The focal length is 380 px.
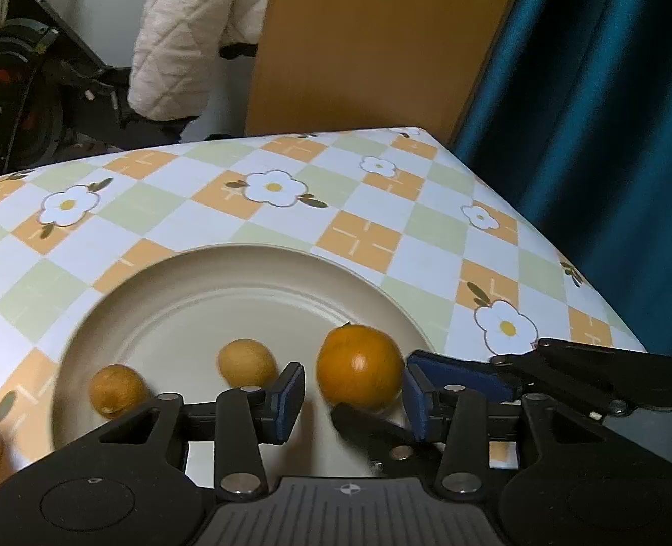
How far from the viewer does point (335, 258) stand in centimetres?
27.2

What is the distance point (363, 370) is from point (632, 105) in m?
0.458

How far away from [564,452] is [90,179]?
1.206ft

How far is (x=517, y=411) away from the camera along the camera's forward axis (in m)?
0.092

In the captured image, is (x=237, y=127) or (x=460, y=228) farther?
(x=237, y=127)

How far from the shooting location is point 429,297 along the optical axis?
26.6 cm

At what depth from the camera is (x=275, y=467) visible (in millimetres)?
159

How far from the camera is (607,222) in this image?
400 mm

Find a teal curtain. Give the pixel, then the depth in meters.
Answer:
[637,118], 0.323 meters

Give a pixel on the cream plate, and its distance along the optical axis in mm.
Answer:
[238,289], 220 mm

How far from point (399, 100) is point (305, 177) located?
0.258m

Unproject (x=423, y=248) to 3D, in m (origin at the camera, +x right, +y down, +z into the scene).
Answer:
(0.071, -0.020, 0.304)

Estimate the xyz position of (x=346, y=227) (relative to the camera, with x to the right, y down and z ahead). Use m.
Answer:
(0.008, -0.037, 0.301)

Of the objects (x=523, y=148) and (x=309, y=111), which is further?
(x=309, y=111)

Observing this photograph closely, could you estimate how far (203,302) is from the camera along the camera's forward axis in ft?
0.685

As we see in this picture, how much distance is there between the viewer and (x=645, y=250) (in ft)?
1.191

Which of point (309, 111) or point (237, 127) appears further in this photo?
point (237, 127)

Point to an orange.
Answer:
(360,367)

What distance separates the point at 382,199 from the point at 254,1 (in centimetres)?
49.5

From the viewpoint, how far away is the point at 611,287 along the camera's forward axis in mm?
414
